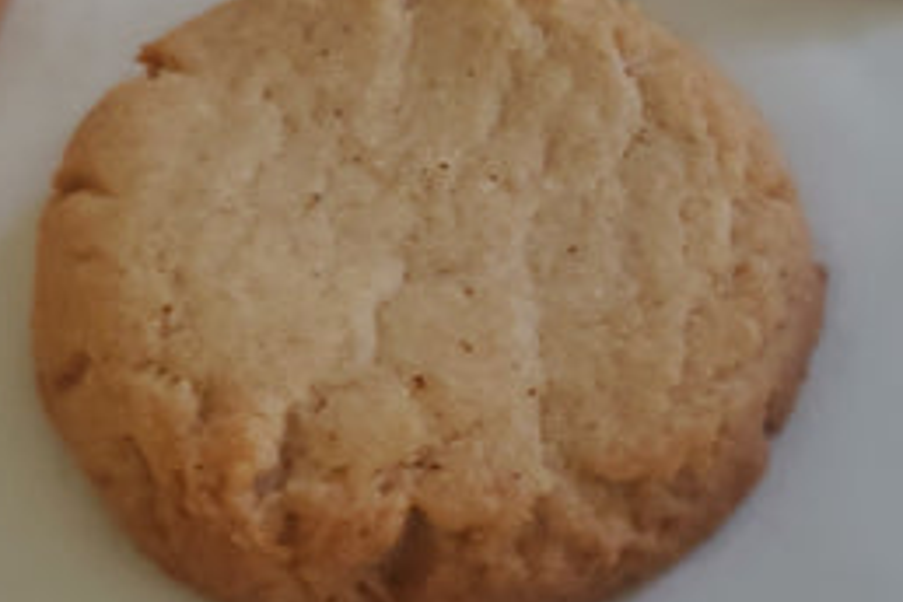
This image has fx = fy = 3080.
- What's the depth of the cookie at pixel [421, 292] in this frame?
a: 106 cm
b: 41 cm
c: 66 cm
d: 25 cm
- d
